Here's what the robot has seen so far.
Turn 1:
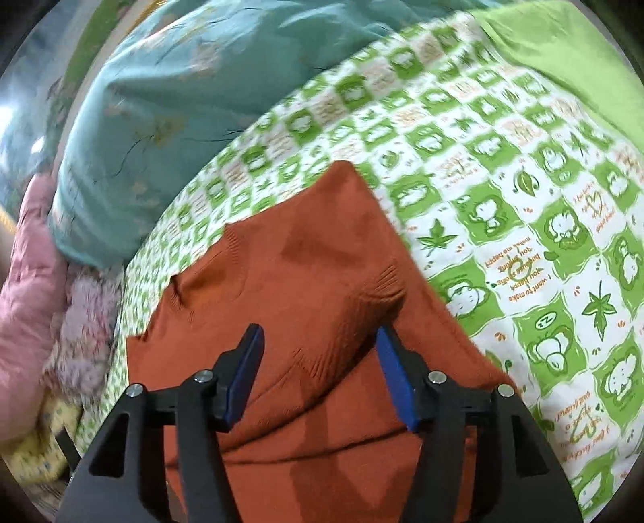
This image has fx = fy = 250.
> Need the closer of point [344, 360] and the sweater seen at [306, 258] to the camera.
Point [344, 360].
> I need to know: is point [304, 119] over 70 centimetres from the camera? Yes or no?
No.
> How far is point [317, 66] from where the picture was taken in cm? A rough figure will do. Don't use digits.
Twenty-six centimetres.
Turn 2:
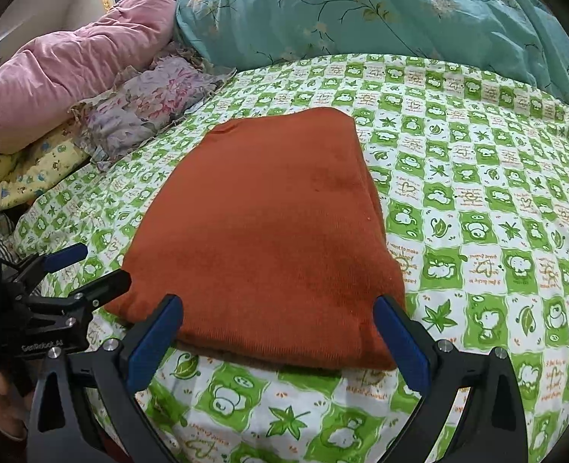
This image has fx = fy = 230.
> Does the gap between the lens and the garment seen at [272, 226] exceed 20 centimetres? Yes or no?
No.
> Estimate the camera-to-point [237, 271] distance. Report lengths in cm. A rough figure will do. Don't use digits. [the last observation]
Fifteen centimetres.
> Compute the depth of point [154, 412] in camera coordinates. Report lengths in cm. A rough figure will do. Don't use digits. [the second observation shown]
Eleven centimetres.
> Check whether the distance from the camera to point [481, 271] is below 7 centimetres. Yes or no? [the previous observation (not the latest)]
No.
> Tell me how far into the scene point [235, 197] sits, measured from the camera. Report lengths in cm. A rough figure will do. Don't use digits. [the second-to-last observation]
Thirty-three centimetres.
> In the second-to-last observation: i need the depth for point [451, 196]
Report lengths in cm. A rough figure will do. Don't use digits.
Sixteen centimetres.
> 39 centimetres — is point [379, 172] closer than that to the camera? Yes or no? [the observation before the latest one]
Yes.
